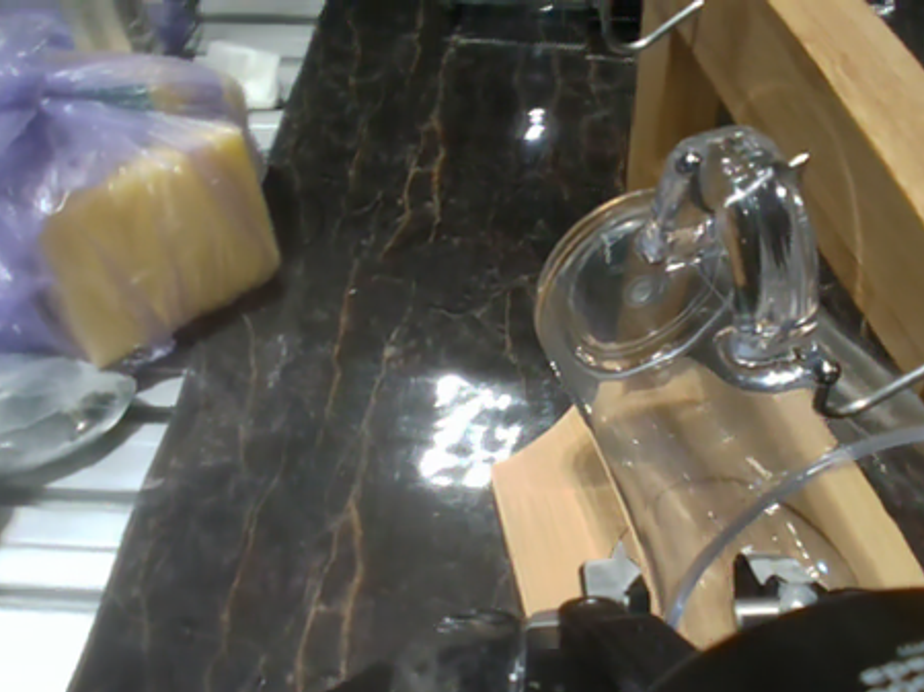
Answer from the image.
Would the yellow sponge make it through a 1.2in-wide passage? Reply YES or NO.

NO

